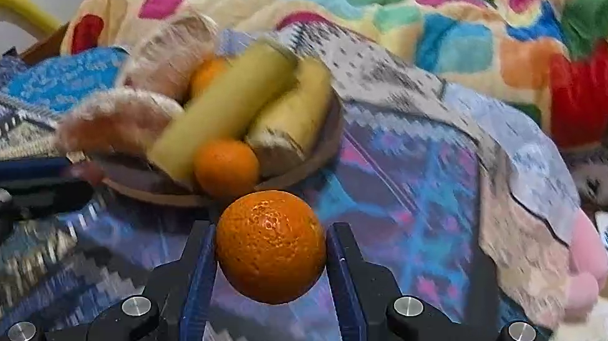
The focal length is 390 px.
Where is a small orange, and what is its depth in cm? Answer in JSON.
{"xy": [270, 238], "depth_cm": 10.8}
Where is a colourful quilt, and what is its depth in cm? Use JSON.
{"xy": [564, 42], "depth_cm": 47.1}
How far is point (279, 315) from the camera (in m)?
0.17
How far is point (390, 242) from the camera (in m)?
0.20
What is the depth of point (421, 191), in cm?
23.1
